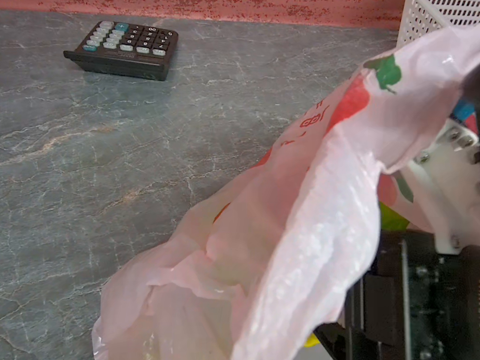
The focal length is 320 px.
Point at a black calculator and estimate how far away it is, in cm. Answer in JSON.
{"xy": [126, 49], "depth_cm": 42.5}
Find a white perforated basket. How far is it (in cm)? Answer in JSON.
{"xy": [446, 0], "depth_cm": 53.7}
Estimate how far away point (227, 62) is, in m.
0.485
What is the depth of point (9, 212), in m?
0.298
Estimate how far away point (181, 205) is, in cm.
32.9
